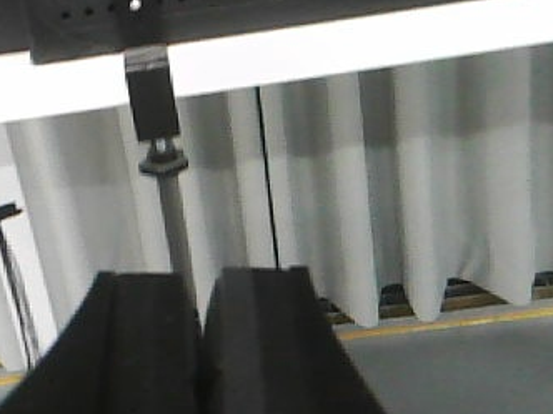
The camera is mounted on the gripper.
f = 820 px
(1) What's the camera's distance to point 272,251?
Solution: Point 272,251 sits about 144.4 centimeters away.
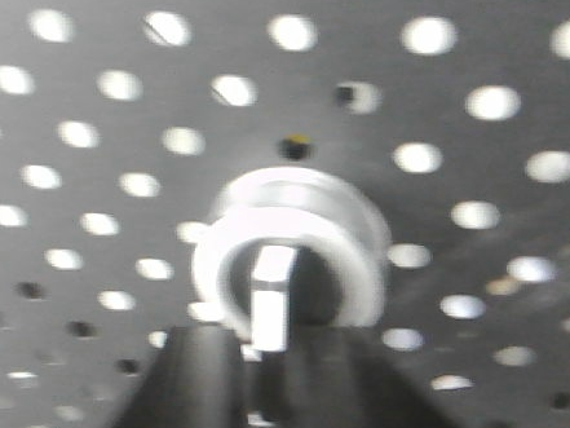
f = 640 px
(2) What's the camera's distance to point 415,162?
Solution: Point 415,162 sits about 13.2 centimeters away.
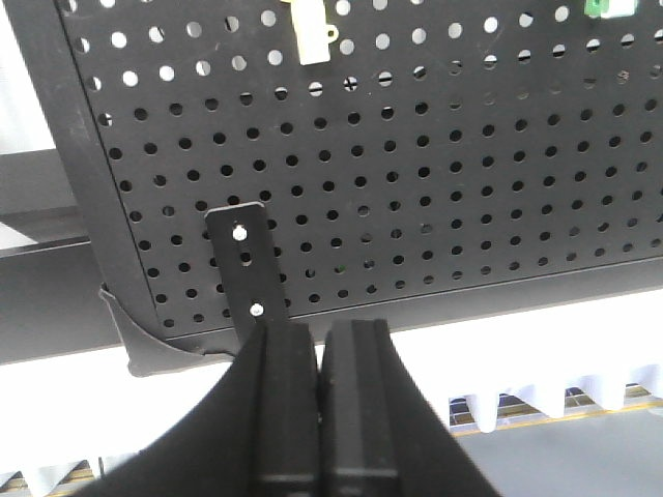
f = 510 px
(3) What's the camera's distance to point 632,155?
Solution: Point 632,155 sits about 26.0 centimeters away.
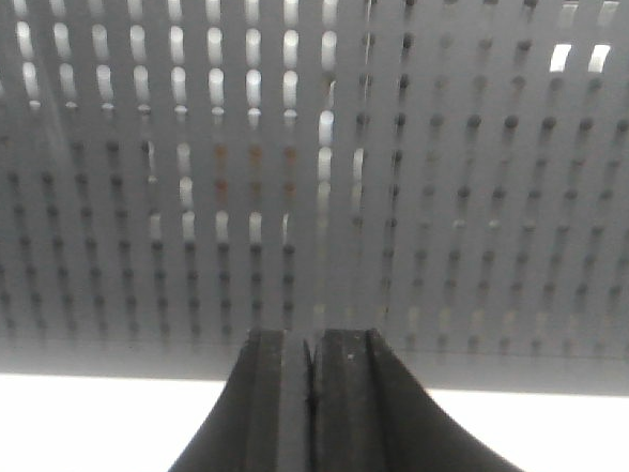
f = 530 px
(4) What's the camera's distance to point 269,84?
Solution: Point 269,84 sits about 21.6 centimeters away.
